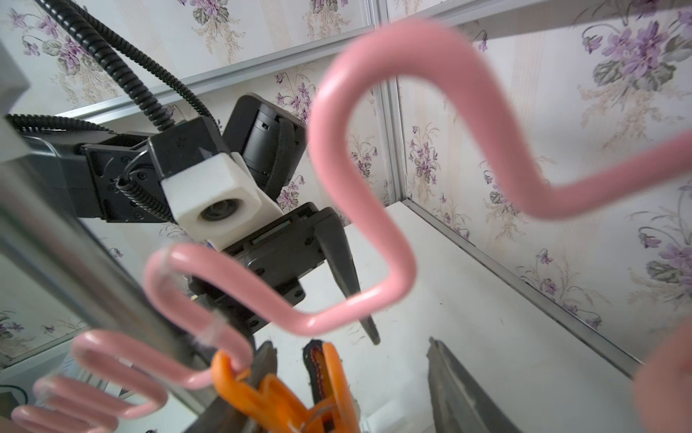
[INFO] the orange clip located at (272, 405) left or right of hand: left
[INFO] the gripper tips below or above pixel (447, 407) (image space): above
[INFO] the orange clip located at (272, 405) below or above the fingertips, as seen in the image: below
